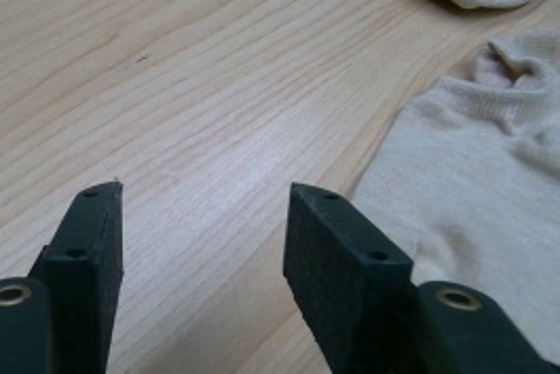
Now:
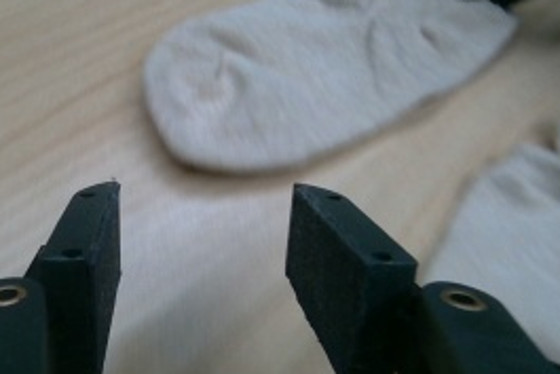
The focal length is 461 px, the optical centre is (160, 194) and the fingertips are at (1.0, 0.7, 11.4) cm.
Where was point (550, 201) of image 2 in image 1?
[466, 121]
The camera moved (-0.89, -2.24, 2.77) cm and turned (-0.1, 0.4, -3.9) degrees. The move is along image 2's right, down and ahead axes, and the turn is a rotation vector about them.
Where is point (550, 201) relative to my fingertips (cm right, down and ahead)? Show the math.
Match in image 1: (466, 121)
Lens distortion: small
Corrected for the turn = (466, 121) rotated by (0.1, -0.4, 3.9) degrees = (466, 141)
Parallax in x = 466 - 550 = -84 px
Pixels from centre = 466 - 160 = 306 px
Depth = (focal length * move right - pixels from centre * move ahead) / parallax = (461 * (-0.89) - 306 * 2.77) / (-84) = (-410.29 - 847.62) / (-84) = -1257.91 / (-84) = 15.0 cm
Right of the camera = (x - centre x) * depth / focal length = (550 - 160) * 15.0 / 461 = 12.7 cm
Down from the camera = (y - centre y) * depth / focal length = (201 - 194) * 15.0 / 461 = 0.2 cm
From the fingertips = (right, down, depth) - fingertips = (12.7, 0.2, 15.0) - (1.0, 0.7, 11.4) = (11.7, -0.5, 3.6) cm
Between the fingers? no
